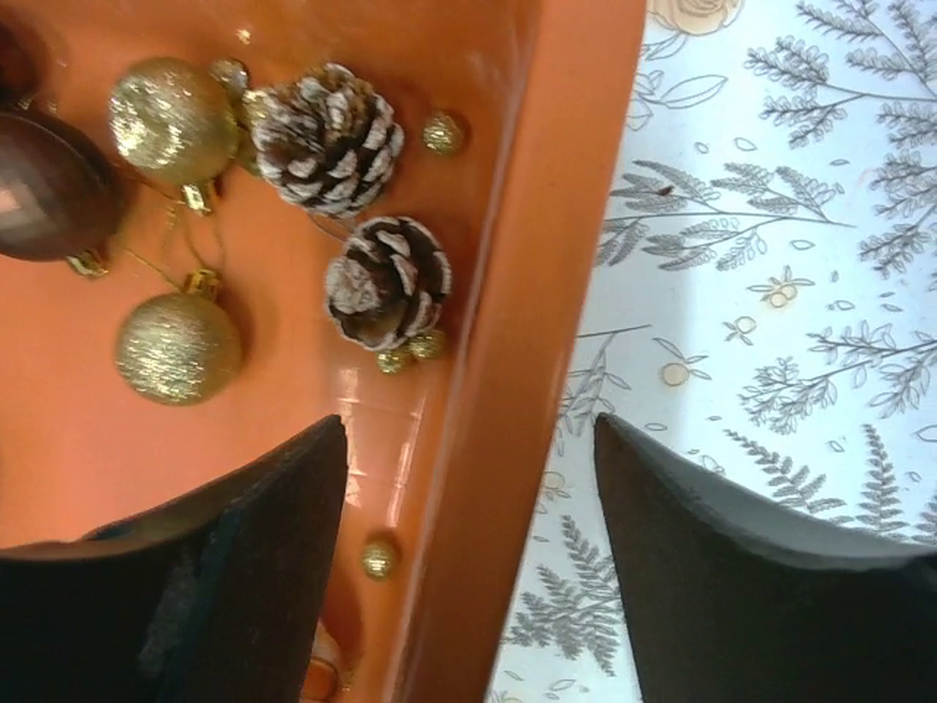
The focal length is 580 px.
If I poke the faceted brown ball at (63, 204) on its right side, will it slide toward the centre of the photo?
No.
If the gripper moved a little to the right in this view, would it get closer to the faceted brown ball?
No.
